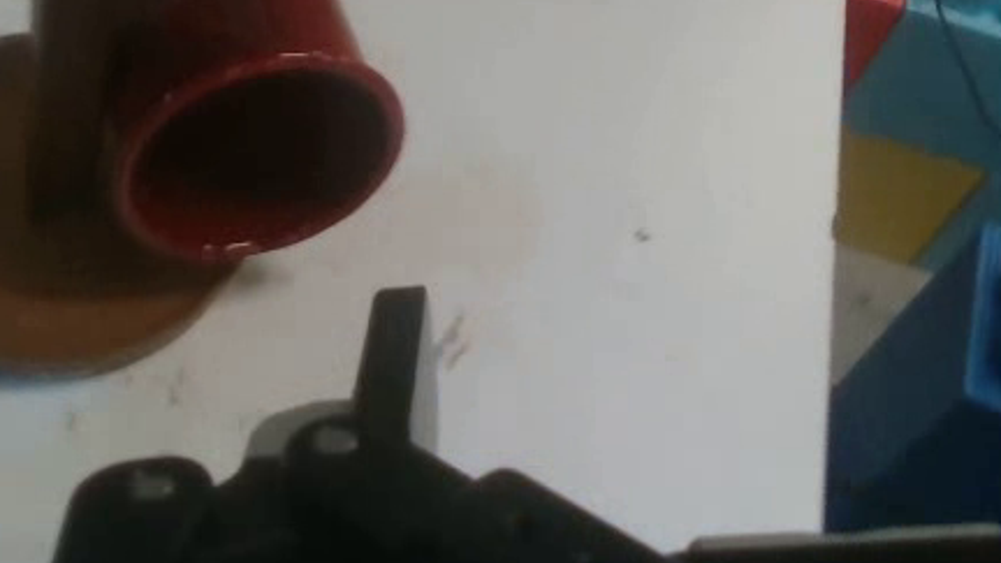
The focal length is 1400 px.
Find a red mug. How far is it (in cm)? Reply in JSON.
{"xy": [256, 126], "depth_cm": 53.1}
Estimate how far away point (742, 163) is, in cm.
63.7
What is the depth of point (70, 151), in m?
0.487
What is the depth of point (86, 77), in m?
0.459
